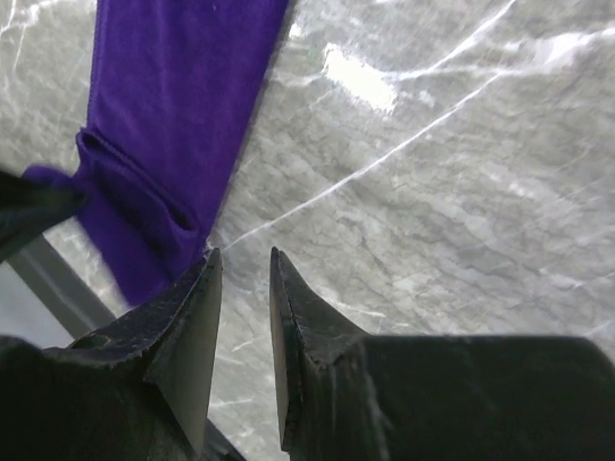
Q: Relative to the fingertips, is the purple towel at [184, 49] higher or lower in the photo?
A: higher
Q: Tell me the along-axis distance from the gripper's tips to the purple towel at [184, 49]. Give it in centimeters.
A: 17.7 cm
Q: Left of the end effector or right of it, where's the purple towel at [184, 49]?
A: left
